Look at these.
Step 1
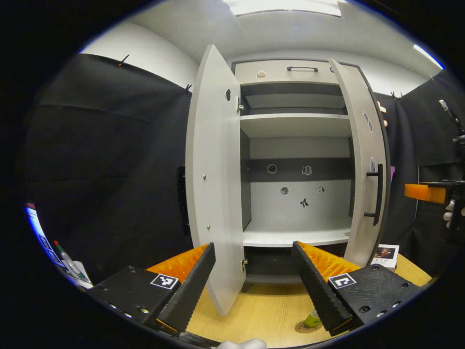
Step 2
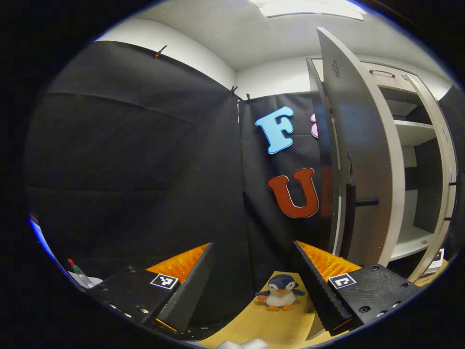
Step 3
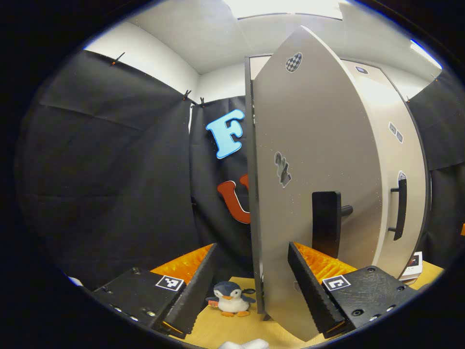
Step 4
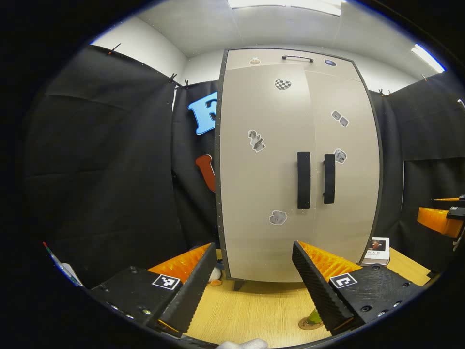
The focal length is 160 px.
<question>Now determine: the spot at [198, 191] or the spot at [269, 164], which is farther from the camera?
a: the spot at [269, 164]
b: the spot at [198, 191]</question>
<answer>b: the spot at [198, 191]</answer>
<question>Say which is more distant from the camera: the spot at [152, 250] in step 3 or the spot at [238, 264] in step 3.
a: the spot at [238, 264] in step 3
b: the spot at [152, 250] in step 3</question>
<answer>a: the spot at [238, 264] in step 3</answer>
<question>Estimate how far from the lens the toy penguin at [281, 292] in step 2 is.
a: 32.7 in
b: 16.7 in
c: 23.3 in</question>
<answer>b: 16.7 in</answer>
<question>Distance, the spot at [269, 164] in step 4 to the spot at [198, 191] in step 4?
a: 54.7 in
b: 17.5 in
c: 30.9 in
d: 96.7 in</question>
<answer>c: 30.9 in</answer>
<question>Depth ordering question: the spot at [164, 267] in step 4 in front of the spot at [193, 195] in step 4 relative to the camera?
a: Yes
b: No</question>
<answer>a: Yes</answer>
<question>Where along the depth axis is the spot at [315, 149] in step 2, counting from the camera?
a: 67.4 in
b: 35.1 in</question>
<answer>b: 35.1 in</answer>
